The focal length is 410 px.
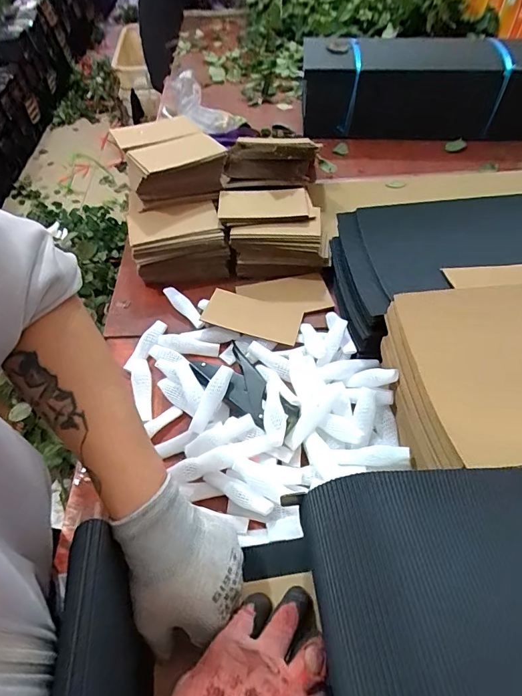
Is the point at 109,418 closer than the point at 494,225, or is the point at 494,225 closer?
the point at 109,418

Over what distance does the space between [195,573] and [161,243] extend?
483 mm

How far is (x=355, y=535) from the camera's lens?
0.890 feet

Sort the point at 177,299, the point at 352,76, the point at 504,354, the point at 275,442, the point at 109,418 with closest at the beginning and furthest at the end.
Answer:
the point at 109,418 → the point at 275,442 → the point at 504,354 → the point at 177,299 → the point at 352,76

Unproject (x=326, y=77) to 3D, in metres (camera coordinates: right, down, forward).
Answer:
(0.149, -0.617, 0.933)

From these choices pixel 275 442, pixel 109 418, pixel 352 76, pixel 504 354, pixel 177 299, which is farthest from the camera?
pixel 352 76

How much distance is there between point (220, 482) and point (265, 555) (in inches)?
3.90

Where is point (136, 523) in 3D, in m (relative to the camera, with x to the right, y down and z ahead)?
(-0.089, 0.124, 0.290)

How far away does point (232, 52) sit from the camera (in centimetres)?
141.7

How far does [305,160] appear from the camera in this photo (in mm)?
695

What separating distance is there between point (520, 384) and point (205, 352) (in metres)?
0.41

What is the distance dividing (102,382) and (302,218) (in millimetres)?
444

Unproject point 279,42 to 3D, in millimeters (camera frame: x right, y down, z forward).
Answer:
(63, -1076, 1440)

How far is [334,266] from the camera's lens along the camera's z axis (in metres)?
0.65

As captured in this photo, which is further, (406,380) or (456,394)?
(456,394)

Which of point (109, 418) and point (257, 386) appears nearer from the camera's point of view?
point (109, 418)

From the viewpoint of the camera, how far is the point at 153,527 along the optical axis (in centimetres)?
29.4

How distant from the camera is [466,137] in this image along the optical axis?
102.6 centimetres

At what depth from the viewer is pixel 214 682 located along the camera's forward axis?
0.26m

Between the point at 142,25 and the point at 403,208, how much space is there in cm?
182.7

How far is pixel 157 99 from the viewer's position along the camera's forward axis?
7.617ft

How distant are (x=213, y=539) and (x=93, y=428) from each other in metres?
0.13

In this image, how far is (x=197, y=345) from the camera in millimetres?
592
